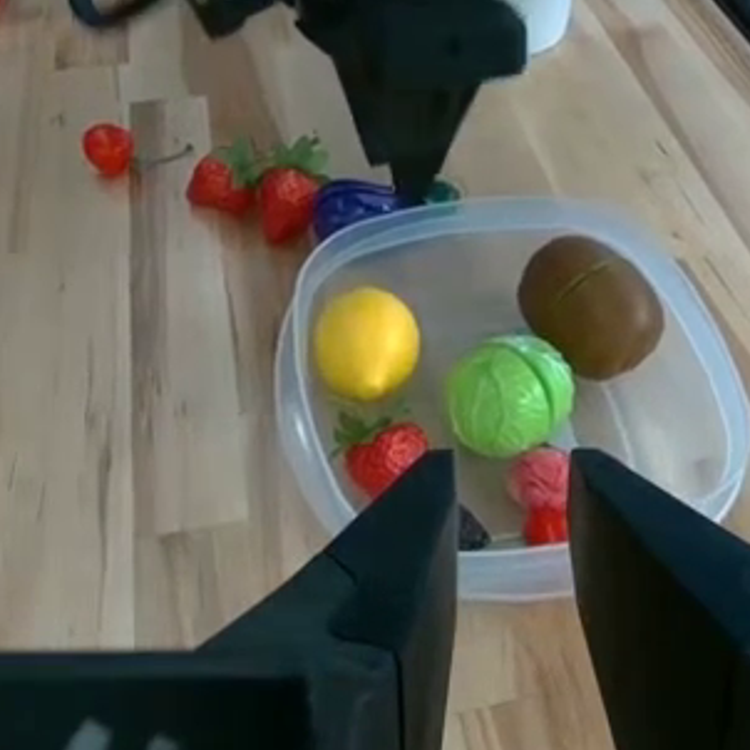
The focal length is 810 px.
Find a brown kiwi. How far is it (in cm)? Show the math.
Pixel: (589, 304)
Edge pixels: (534, 252), (644, 356)
Apparent size = sqrt((644 - 534)^2 + (356 - 252)^2) = 151 px
True size: about 6.4 cm
Distance = focal length * true size / apparent size = 810 * 6.4 / 151 = 34.3 cm
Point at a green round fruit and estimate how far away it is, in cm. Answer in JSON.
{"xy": [505, 393], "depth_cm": 30.7}
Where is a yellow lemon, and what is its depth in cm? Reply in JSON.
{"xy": [366, 343], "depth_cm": 31.1}
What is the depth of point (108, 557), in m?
0.298
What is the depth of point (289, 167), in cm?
41.1
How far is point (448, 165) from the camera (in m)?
0.454
